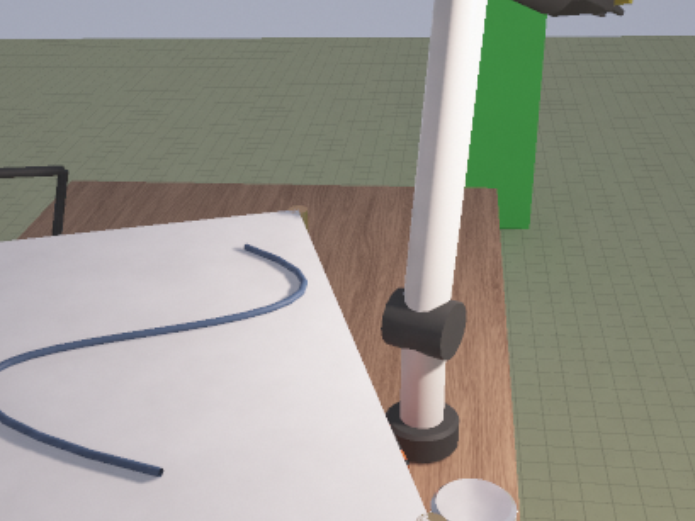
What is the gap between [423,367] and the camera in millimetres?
923

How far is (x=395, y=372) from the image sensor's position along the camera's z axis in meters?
1.112

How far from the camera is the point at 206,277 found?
831mm

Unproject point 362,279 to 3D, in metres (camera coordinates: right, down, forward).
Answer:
(0.021, 0.027, 1.323)

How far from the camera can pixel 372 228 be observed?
4.831 feet

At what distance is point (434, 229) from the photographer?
876 millimetres

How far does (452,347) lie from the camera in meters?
0.919

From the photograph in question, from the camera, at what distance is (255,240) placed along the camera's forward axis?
897 millimetres

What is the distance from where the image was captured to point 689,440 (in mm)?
1988

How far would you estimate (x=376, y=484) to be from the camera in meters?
0.579

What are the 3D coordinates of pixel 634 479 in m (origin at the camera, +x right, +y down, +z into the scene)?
(0.567, 0.434, 1.879)

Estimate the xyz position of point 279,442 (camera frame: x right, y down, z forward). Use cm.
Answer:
(-4.5, 12.0, 61.9)
